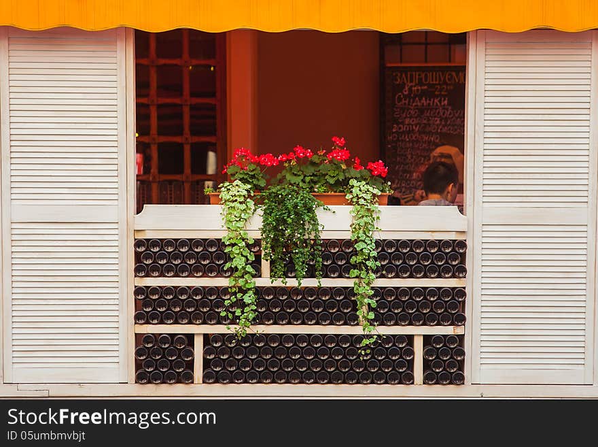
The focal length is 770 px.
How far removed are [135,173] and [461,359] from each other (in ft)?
7.77

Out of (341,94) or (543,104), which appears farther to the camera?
(341,94)

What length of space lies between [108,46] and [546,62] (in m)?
2.72

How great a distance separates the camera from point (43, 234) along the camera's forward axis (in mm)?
4809

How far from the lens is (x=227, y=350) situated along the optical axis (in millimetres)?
4895

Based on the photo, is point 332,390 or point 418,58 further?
point 418,58

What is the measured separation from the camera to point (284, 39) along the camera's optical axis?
7828 mm

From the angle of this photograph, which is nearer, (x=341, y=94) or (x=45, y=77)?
(x=45, y=77)

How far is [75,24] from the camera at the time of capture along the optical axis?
462 cm

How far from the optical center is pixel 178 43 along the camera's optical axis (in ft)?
23.1

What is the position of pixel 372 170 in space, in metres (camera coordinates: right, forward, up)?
(0.47, 4.92, 0.34)

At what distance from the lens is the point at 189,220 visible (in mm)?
4805

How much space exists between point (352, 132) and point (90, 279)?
151 inches

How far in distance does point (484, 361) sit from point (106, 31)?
10.3ft

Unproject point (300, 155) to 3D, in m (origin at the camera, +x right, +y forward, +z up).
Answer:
(0.01, 4.89, 0.43)

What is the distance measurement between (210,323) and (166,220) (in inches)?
27.9

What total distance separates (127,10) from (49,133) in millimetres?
903

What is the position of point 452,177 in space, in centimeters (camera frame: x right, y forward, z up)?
(114, 571, 34)

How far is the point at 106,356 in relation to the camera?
488 cm

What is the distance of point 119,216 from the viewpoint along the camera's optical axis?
4.81 m

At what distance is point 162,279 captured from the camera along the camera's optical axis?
190 inches
